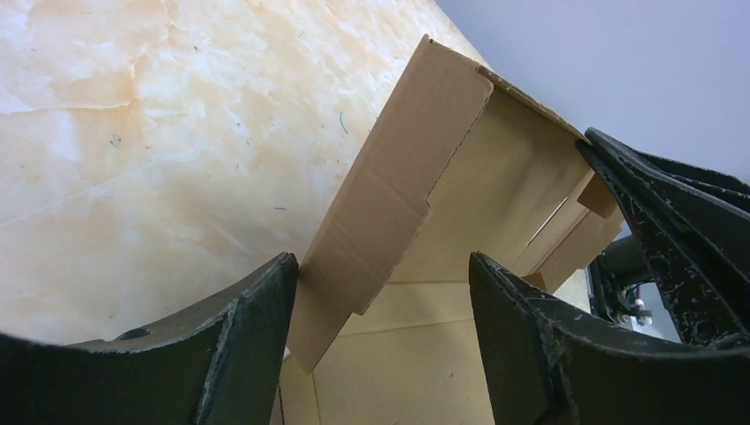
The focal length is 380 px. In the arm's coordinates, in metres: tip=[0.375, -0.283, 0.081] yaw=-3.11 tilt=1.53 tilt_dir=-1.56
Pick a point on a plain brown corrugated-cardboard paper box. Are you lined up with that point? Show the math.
Plain brown corrugated-cardboard paper box: pixel (470, 181)
Going straight down, the gripper lands at: (381, 262)
Gap right in the image: about 0.057 m
Gap up in the image: about 0.068 m
Image right, in the arm's axes = (cos(yaw), sin(yaw)) = (cos(-3.11), sin(-3.11)) = (-1.000, -0.032)
Image up, in the arm's axes = (-sin(yaw), cos(yaw)) = (0.032, -1.000)
Move = gap right * image right + gap up * image up = 0.057 * (-1.000, -0.032) + 0.068 * (0.032, -1.000) = (-0.055, -0.070) m
Target = tip + move = (0.375, -0.283) + (-0.055, -0.070) = (0.320, -0.353) m
Distance to move = sqrt((-0.055)^2 + (-0.070)^2) = 0.089 m
Lined up (within 0.02 m)? 0.089 >= 0.02, so no
